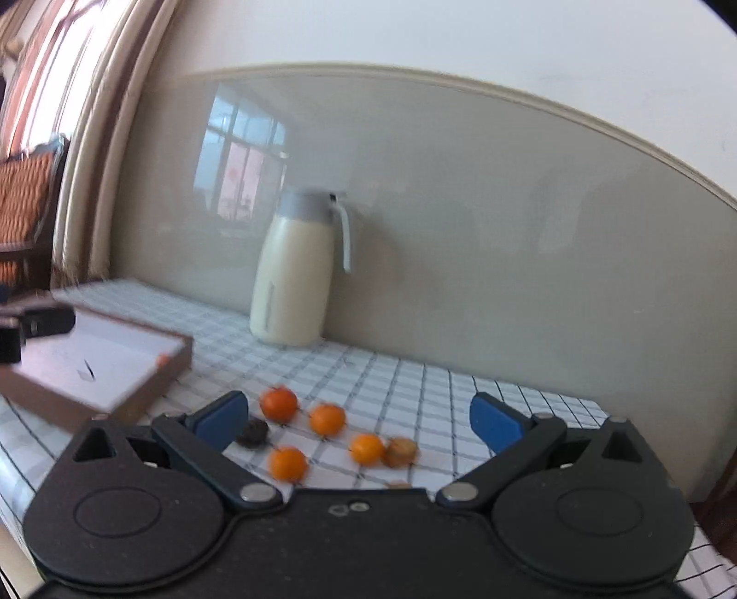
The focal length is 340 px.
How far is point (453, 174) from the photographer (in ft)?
1.941

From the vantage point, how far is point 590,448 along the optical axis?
0.066 meters

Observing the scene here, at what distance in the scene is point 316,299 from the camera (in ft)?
1.932

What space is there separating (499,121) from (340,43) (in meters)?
0.390

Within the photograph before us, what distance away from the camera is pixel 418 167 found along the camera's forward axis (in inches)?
23.75

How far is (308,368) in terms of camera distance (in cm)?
52.8

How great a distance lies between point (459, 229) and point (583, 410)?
16.65 inches

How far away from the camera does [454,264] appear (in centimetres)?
61.9

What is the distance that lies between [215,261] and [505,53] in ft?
2.583

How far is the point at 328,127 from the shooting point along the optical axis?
62.4 cm

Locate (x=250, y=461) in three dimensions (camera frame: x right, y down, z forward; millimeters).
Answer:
(-104, 138, 290)

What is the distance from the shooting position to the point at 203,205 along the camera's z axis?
70.8 centimetres

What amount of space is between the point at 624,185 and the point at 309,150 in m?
0.659

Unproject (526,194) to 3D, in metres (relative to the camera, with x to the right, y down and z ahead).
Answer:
(0.310, -0.226, 0.568)

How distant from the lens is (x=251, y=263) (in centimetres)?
70.3

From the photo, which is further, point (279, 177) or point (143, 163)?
point (143, 163)

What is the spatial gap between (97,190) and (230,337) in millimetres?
605

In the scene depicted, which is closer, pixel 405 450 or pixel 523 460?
pixel 523 460

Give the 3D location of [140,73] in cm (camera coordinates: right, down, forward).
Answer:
(-59.9, -65.0, 60.8)

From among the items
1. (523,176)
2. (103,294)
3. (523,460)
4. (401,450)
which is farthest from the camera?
(103,294)

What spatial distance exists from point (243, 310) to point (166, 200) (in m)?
0.360

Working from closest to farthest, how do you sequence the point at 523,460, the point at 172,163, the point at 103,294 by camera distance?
the point at 523,460 → the point at 103,294 → the point at 172,163

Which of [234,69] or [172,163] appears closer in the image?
[234,69]
